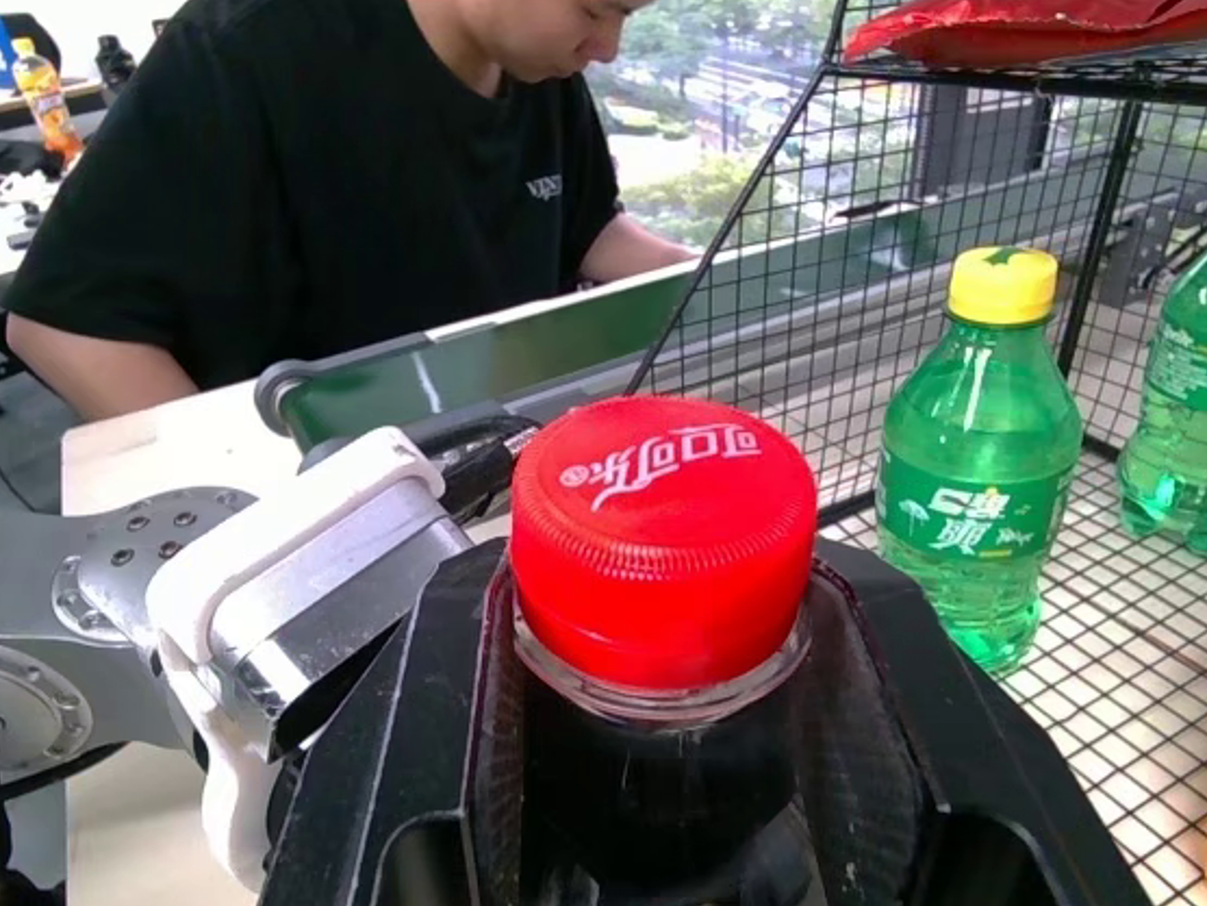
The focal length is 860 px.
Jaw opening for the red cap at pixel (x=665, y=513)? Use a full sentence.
In reality, the red cap at pixel (x=665, y=513) is 0.025 metres wide.
